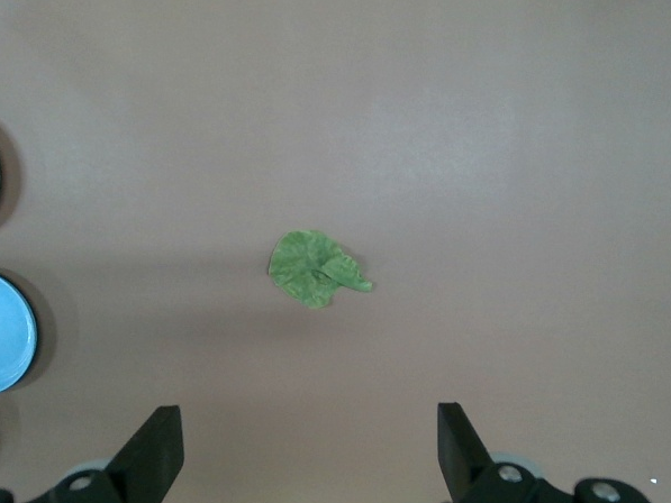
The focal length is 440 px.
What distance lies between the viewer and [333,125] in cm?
60.3

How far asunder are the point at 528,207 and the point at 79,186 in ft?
2.120

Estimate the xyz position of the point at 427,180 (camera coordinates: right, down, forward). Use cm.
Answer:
(12.9, -9.9, 60.5)

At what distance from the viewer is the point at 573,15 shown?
0.564 metres

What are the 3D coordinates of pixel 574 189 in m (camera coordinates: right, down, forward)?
(0.332, -0.086, 0.595)

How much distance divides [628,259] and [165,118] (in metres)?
0.683

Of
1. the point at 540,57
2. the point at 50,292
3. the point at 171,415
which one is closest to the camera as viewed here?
the point at 171,415

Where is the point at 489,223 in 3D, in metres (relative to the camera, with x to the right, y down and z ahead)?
(0.217, -0.039, 0.609)

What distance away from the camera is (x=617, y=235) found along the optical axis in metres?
0.600

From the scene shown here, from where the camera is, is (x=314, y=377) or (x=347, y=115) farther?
(x=314, y=377)

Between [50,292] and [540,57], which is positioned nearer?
[540,57]

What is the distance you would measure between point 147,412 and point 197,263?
10.01 inches

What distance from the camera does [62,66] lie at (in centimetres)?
61.3

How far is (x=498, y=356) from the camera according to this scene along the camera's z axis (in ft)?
2.079

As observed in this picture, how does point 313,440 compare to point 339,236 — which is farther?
point 313,440

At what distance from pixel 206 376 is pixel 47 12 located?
565 mm

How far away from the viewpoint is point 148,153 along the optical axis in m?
0.623

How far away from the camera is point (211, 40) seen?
0.596 metres

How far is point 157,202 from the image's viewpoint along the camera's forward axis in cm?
63.2

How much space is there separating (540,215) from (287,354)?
41.6 centimetres

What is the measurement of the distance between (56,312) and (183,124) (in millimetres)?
350

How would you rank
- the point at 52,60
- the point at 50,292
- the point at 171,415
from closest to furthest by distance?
the point at 171,415
the point at 52,60
the point at 50,292

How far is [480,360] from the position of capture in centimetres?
63.6
